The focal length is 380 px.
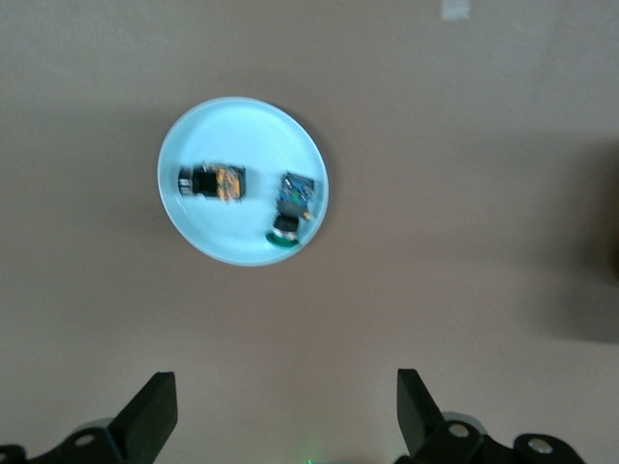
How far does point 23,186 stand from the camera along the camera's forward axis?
1.432 feet

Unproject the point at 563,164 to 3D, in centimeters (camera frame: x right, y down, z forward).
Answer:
(26.4, -7.5, 39.1)

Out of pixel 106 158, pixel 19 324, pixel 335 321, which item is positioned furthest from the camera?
pixel 19 324

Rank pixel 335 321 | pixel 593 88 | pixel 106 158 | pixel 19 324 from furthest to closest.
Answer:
pixel 19 324 → pixel 335 321 → pixel 106 158 → pixel 593 88

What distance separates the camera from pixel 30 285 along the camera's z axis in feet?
1.610

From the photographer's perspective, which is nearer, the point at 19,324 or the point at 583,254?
the point at 583,254

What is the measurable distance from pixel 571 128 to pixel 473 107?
0.336 ft

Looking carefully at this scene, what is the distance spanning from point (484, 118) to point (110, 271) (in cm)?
47.2

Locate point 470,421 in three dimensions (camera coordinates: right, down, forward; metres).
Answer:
(0.228, 0.268, 0.537)

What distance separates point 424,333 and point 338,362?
0.121 m

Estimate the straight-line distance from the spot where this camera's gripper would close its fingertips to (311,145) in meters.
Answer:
0.270

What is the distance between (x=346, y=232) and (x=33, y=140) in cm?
36.7

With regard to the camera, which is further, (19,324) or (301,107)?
(19,324)

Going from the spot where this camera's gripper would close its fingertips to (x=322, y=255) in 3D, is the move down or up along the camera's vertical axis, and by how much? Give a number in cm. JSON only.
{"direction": "up", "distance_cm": 3.9}

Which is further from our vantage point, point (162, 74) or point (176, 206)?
point (176, 206)

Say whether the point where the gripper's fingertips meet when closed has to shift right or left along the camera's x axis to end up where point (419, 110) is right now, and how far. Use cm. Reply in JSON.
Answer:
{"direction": "right", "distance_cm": 11.9}

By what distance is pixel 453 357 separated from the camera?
495 millimetres

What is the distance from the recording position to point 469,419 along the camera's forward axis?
536mm

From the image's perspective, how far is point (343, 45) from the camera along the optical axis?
361 millimetres

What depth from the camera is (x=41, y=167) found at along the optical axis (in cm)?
42.7

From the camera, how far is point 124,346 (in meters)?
0.521

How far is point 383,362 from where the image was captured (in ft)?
1.659

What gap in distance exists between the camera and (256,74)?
0.376 metres

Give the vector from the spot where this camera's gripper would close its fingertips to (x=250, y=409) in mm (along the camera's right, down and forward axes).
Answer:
(-82, 194, 388)

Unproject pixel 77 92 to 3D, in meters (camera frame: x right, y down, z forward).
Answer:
(-0.248, -0.152, 0.392)

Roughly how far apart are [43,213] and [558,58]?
586mm

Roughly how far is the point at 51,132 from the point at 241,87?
22.1 centimetres
